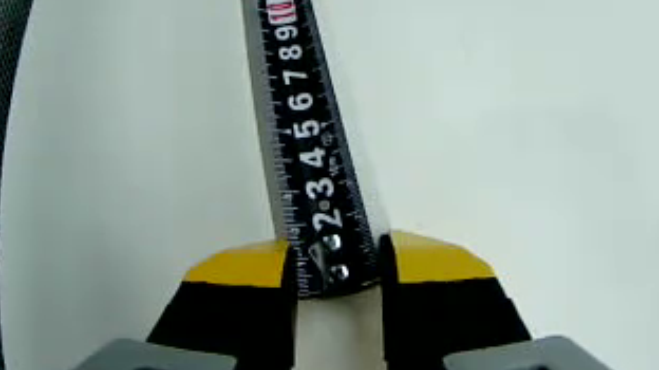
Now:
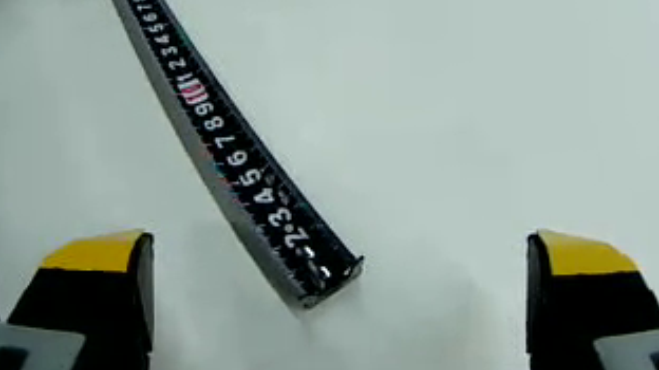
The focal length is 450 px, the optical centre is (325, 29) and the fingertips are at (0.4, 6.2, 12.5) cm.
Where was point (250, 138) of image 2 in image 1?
[323, 82]
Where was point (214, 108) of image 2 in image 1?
[297, 35]
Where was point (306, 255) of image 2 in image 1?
[330, 246]
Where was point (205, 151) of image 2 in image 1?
[267, 83]
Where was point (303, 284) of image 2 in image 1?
[308, 278]
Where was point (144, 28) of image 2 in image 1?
out of view
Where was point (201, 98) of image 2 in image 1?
[288, 19]
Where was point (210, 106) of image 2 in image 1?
[293, 31]
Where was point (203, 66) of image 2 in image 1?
out of view
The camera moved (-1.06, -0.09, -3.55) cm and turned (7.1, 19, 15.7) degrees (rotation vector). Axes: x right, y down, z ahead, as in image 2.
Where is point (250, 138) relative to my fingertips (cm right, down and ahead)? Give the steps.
Match in image 1: (323, 82)
Lens distortion: small
Corrected for the turn = (323, 82) rotated by (-7.1, -19, -15.7) degrees = (192, 164)
Shift in x = 192 − 250 = -58 px
Pixels from centre = 192 − 325 = -133 px
Depth = (focal length × move right − pixels from centre × move ahead) / shift = (450 × (-1.06) − (-133) × (-3.55)) / (-58) = (-477 − 472.15) / (-58) = -949.15 / (-58) = 16.4 cm
Right of the camera = (x − centre x) × depth / focal length = (250 − 325) × 16.4 / 450 = -2.7 cm
Down from the camera = (y − centre y) × depth / focal length = (138 − 29) × 16.4 / 450 = 4.0 cm
Offset = (right, down, depth) − fingertips = (-2.7, 4.0, 16.4) − (0.4, 6.2, 12.5) = (-3.1, -2.2, 3.9) cm
Would the fingertips close on that exact spot? no
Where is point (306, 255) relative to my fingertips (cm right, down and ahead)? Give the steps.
Match in image 1: (330, 246)
Lens distortion: too large to triangulate
Depth ≈ 13.8 cm
Right of the camera ≈ -0.6 cm
Down from the camera ≈ 7.6 cm
Offset = (right, down, depth) − fingertips = (-0.6, 7.6, 13.8) − (0.4, 6.2, 12.5) = (-1.0, 1.4, 1.3) cm
Would the fingertips close on that exact spot? maybe
